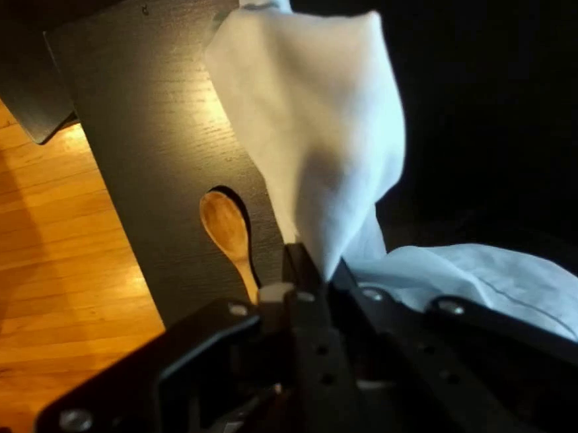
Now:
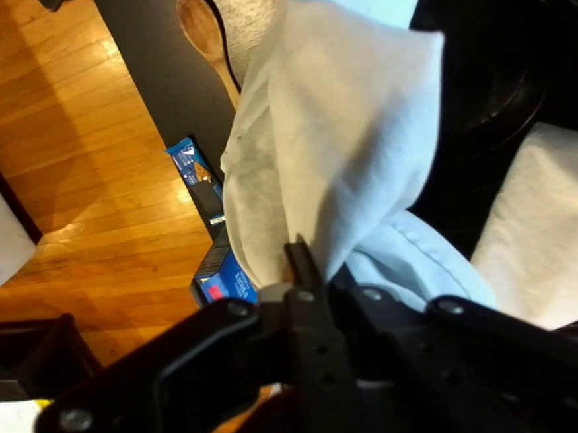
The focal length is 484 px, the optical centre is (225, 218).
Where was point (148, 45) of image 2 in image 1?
[160, 232]
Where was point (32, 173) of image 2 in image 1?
out of view
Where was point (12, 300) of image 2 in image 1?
out of view
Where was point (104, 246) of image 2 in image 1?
[57, 358]
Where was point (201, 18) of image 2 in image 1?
[226, 216]
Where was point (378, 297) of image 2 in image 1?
on the gripper
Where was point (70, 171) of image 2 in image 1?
[29, 277]
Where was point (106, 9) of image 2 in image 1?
[117, 190]
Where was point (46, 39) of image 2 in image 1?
[21, 145]
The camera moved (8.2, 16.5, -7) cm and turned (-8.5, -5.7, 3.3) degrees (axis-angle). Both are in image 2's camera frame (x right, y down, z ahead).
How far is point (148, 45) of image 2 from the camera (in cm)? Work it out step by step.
In image 1: (160, 232)
Lens distortion: small
Corrected for the turn = (160, 232) rotated by (8.5, 5.7, -3.3) degrees = (207, 162)
Disparity in y = 162 − 45 = 117 px
Pixels from centre = 162 − 218 = -56 px
Depth = (focal length × move down − pixels from centre × move ahead) / disparity = (484 × 16.5 − (-56) × (-7)) / 117 = (7986 − 392) / 117 = 7594 / 117 = 64.9 cm
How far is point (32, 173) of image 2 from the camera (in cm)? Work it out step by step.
In image 1: out of view, so can't triangulate
Estimated depth ≈ 190.8 cm
